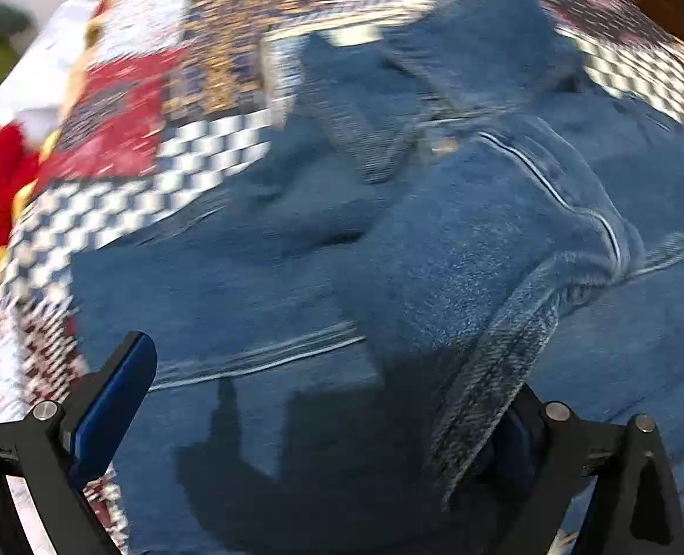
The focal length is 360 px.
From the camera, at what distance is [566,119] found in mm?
176

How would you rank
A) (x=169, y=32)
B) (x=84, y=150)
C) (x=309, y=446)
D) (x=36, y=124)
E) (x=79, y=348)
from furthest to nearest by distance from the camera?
(x=36, y=124) > (x=169, y=32) > (x=84, y=150) > (x=79, y=348) > (x=309, y=446)

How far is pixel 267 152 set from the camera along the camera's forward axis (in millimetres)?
203

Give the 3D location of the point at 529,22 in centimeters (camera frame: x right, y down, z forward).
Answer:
(12.5, -15.3, 16.0)

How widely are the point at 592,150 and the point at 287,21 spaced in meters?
0.248

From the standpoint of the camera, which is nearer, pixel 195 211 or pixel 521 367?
pixel 521 367

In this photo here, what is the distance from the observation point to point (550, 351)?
139mm

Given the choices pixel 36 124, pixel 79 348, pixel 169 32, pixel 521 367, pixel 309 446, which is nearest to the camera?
pixel 521 367

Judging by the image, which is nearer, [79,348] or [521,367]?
[521,367]

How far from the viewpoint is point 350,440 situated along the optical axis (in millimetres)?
153

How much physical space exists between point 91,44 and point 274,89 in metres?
0.353

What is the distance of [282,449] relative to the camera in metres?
0.161

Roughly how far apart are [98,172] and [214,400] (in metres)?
0.195

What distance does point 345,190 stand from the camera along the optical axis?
190mm

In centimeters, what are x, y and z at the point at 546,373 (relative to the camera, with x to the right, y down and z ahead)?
(9.0, 4.4, 13.5)

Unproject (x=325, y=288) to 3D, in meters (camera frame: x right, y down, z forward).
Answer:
(-0.008, 0.005, 0.181)

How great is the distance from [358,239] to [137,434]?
17.3 centimetres

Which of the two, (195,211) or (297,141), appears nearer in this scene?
(297,141)

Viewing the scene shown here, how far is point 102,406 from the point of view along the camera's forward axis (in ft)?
0.225

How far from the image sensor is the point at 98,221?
220 millimetres

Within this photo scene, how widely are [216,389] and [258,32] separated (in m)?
0.270

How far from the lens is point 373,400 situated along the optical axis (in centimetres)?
15.5

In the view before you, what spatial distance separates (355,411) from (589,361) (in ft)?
0.367
